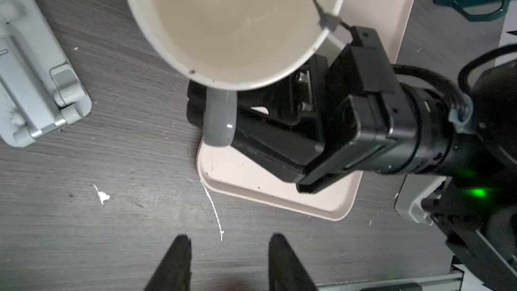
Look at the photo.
1. depth of the grey handle at (222, 101)
Tell me briefly.
Maybe 11.1 cm.
2. depth of the beige tray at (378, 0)
Tell me briefly.
Maybe 37.9 cm.
3. What lateral correction lines the TCP up with the grey handle at (222, 101)? Tell me briefly.
From here, 0.1 cm left.
4. am i left of the beige tray
Return a boolean.
True
